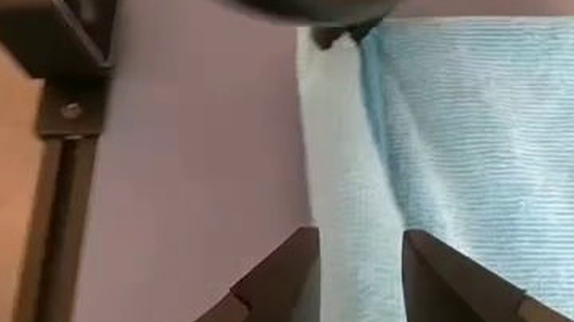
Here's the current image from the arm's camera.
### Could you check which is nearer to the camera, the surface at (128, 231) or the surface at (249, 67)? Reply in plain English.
The surface at (128, 231) is in front.

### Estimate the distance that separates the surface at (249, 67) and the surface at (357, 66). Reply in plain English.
Somewhere around 47 millimetres.

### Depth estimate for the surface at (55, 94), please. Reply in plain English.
I'd estimate 210 millimetres.

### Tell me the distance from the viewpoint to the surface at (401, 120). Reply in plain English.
Its depth is about 210 millimetres.

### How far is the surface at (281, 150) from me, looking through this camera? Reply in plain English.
Around 206 millimetres.

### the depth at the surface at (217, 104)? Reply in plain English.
215 millimetres from the camera.

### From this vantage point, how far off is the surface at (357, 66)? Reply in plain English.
The camera is 211 millimetres from the surface at (357, 66).

